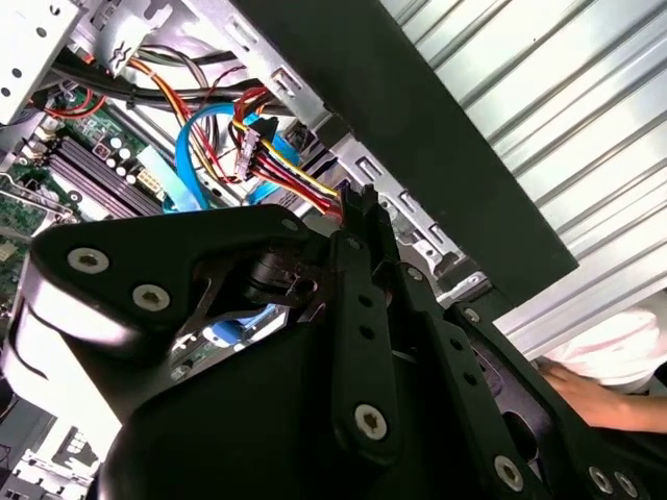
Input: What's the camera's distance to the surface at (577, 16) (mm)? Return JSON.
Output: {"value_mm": 289}
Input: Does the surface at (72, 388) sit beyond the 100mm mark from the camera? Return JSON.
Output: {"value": false}
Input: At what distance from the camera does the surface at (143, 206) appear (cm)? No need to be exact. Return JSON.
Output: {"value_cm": 34}
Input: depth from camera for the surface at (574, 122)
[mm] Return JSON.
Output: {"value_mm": 330}
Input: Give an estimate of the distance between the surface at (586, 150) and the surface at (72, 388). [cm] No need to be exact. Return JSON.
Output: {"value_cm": 39}
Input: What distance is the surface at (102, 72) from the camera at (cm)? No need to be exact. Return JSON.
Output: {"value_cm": 25}
